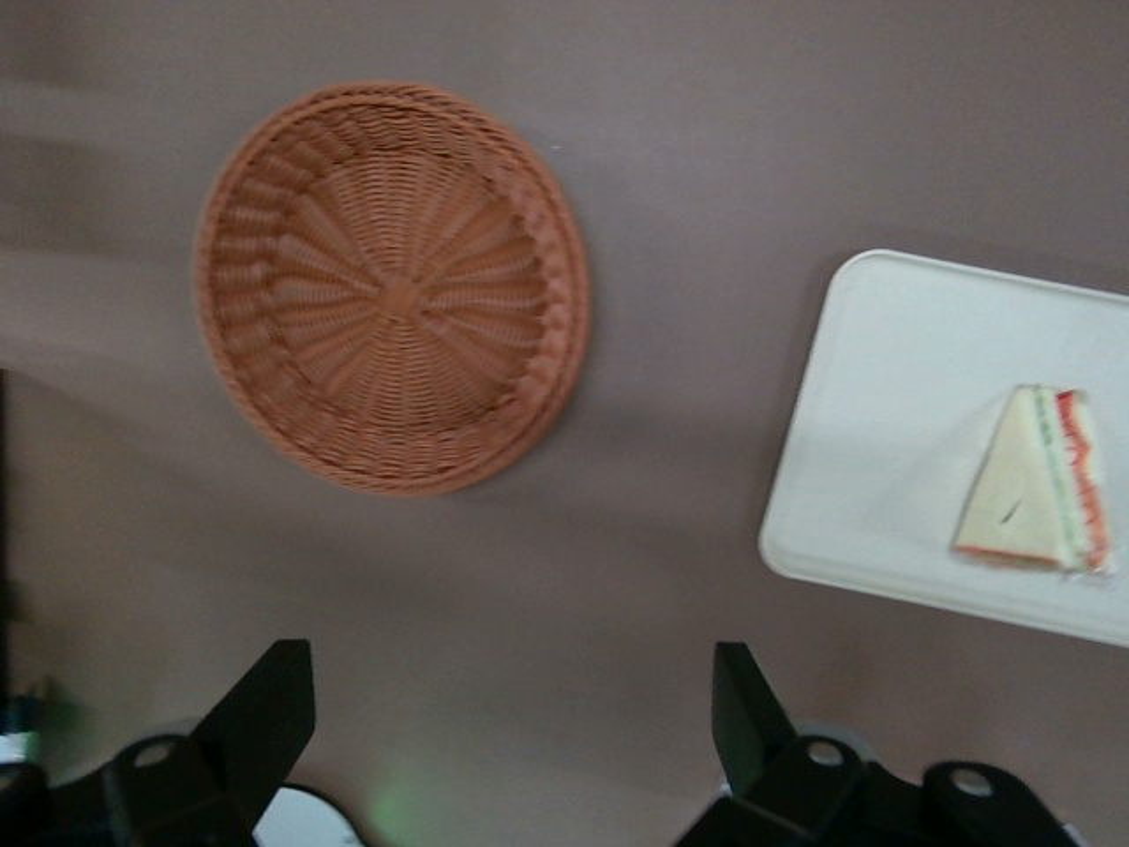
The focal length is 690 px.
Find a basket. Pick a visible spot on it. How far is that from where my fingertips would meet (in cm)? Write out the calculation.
Where the fingertips would meet: pixel (518, 652), depth: about 16.3 cm
Basket: pixel (392, 283), depth: about 52.2 cm
Forward = object depth - fingertip depth = 52.2 - 16.3 = 35.9 cm
Right of the fingertips: about -12.3 cm
Down from the fingertips: about -16.7 cm
Distance = sqrt(forward^2 + right^2 + down^2) = sqrt(35.9^2 + (-12.3)^2 + (-16.7)^2) = 41.5 cm
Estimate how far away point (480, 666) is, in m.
0.621
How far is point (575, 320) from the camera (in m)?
0.481
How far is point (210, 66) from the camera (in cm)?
51.7
